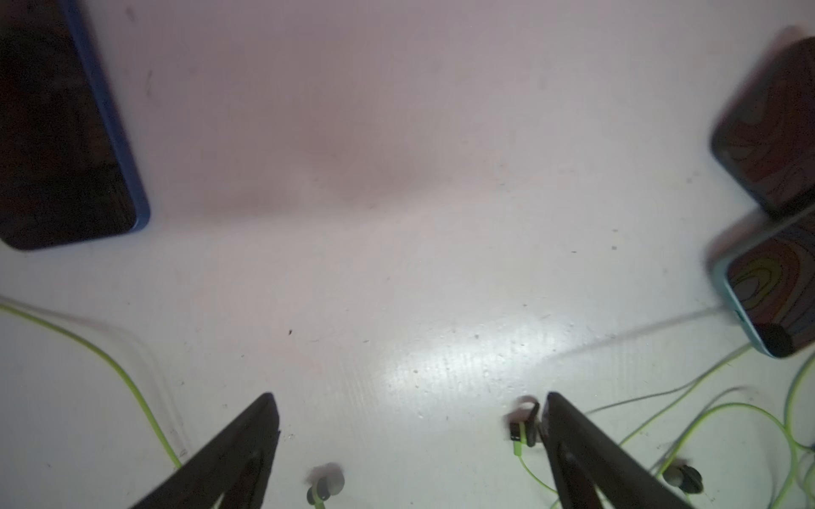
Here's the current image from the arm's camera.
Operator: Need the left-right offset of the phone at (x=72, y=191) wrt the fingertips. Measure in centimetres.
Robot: left by 16.8
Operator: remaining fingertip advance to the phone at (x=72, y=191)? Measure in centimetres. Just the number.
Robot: 7.7
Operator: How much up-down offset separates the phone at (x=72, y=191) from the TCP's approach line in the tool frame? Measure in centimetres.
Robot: up by 4.8
